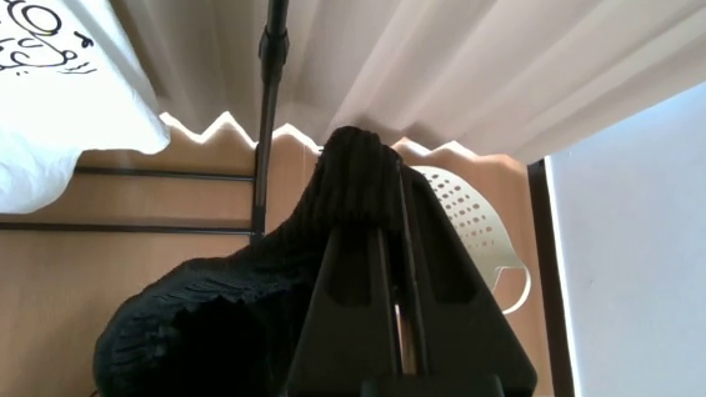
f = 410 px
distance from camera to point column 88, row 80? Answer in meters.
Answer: 0.611 m
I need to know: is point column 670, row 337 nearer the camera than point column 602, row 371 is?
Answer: yes
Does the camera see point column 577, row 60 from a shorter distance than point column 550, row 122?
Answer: yes
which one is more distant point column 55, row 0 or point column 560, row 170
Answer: point column 560, row 170
